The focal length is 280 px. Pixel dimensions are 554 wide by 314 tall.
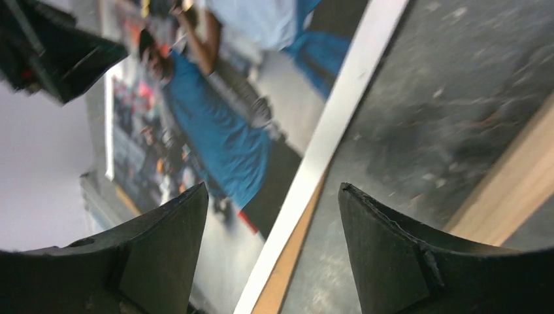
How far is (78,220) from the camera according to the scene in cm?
58.0

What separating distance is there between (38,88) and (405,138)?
283mm

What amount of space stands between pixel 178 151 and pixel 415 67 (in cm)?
22.0

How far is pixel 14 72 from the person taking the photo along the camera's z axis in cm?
21.8

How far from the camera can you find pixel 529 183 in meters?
0.113

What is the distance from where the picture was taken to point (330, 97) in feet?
0.525

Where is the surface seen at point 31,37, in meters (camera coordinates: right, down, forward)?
(-0.173, -0.085, 0.198)

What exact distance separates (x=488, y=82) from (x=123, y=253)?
143 mm

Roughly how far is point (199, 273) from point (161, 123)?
0.172 meters

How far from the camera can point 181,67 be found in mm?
238

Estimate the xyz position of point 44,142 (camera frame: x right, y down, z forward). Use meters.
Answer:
(-0.393, -0.027, 0.476)

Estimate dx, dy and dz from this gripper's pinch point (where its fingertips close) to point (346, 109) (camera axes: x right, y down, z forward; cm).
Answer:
(4.1, -4.3, 0.7)

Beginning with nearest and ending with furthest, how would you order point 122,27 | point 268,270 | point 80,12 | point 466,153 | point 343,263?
point 466,153 → point 343,263 → point 268,270 → point 122,27 → point 80,12

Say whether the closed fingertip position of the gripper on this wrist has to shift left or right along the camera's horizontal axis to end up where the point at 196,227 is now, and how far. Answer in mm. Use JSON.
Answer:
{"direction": "left", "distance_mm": 34}

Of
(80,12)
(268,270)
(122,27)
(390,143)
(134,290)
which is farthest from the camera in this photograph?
(80,12)

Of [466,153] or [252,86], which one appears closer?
[466,153]

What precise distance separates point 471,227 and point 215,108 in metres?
0.183

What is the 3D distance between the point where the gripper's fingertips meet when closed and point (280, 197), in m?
0.059

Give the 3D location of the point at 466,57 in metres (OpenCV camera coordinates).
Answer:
(0.080, -0.042, 0.117)

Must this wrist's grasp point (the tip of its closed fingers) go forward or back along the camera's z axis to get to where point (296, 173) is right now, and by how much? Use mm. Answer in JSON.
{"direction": "forward", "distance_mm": 41}

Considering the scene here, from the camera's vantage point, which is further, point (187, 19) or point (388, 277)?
point (187, 19)

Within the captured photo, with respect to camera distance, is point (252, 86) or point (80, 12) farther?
point (80, 12)

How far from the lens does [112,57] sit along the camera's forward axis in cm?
26.9

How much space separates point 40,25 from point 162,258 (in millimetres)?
220

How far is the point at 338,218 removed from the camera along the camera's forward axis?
0.182m

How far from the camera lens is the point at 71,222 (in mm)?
573

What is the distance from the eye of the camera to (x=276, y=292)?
0.796 feet
